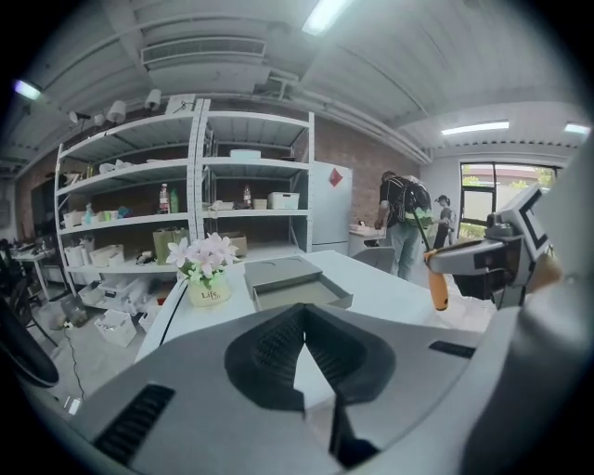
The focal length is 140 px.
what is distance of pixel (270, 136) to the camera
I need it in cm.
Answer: 135.2 cm.
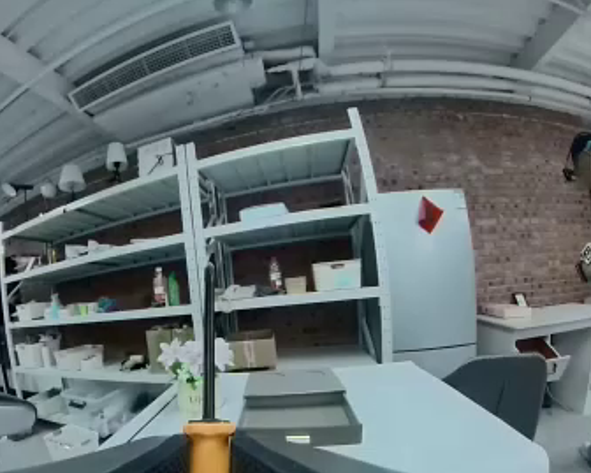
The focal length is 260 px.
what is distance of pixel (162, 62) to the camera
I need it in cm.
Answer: 158.0 cm.
